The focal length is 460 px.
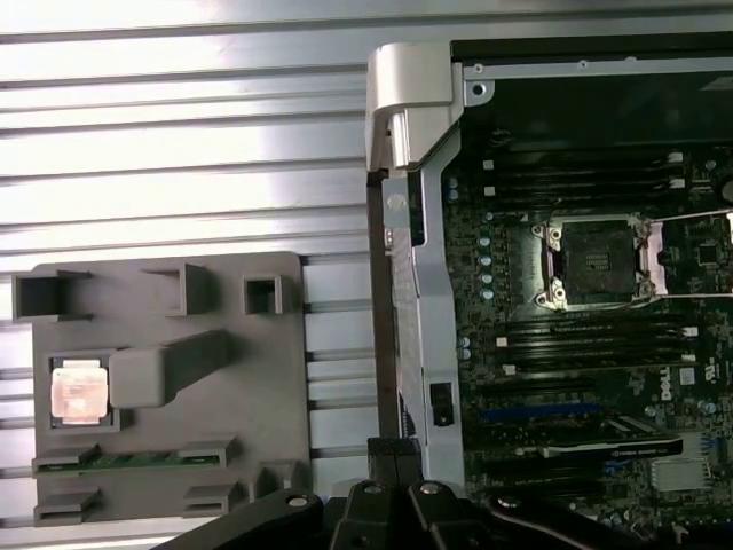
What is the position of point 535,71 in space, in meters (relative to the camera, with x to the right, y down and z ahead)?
(0.080, -0.097, 0.211)

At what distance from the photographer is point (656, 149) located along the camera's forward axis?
360 millimetres

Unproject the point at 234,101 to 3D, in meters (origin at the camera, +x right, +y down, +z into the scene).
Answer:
(-0.109, -0.149, 0.379)

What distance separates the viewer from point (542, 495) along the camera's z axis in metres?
0.353

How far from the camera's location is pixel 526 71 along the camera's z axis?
0.211m

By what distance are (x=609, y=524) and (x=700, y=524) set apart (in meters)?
0.076

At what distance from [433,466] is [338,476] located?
18.9cm

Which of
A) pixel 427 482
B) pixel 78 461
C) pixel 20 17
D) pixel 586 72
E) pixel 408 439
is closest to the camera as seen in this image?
pixel 427 482

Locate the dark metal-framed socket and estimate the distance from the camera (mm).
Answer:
[596, 260], 359 mm

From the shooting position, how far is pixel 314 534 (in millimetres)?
103

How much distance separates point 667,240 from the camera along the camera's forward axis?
0.362 metres

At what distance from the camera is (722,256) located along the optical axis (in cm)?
36.4

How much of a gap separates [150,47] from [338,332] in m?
0.287

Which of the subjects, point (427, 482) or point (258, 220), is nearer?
point (427, 482)

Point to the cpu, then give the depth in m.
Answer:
[77, 391], 0.349 m

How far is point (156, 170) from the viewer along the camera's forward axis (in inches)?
14.82

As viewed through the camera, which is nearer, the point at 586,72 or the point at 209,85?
the point at 586,72

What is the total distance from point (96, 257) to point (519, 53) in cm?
34.8

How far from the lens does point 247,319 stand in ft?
1.211
